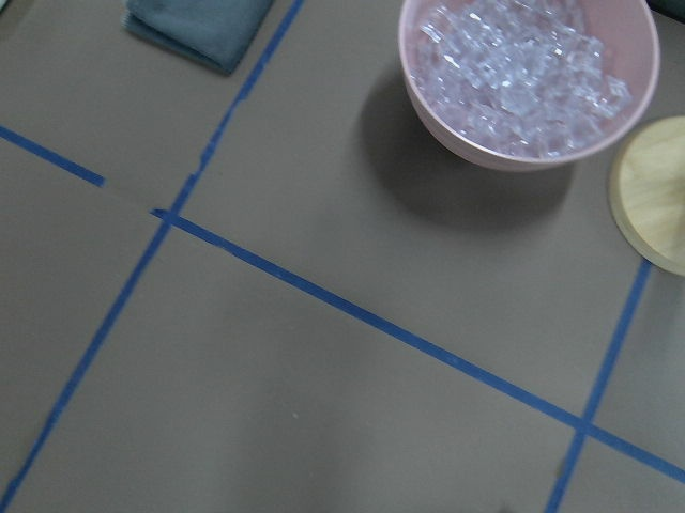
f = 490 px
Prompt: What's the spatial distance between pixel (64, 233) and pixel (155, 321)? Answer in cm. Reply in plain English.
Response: Roughly 11.8 centimeters.

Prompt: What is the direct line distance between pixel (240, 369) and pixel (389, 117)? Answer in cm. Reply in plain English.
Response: They're about 26.7 centimeters apart.

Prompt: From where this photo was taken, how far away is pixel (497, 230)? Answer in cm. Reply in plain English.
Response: It's 44.6 centimeters away.

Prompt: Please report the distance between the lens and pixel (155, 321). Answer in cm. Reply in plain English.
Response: Depth: 42.9 centimeters.

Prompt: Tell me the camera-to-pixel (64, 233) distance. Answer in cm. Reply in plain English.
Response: Roughly 44.5 centimeters from the viewpoint.

